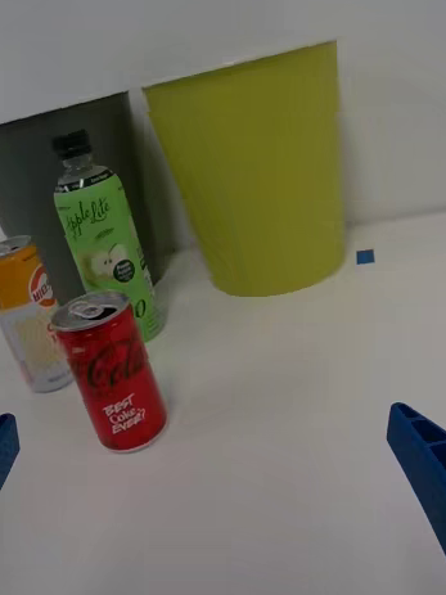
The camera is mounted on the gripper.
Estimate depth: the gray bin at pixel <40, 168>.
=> 485 millimeters
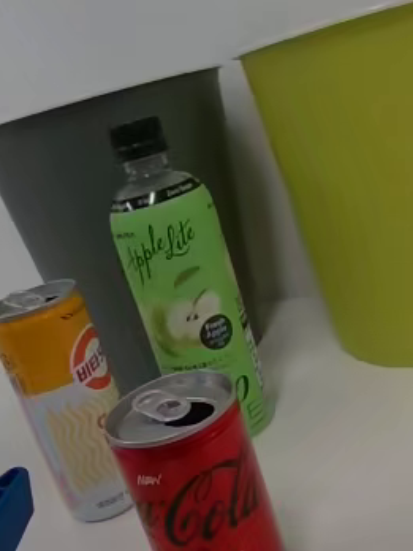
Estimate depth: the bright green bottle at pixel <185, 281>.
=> 359 millimeters
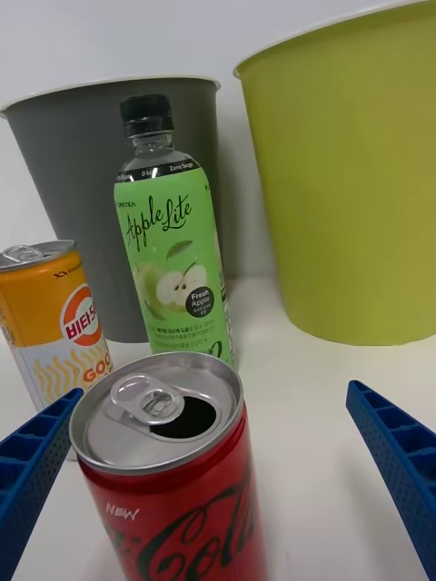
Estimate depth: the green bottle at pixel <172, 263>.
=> 224 millimeters
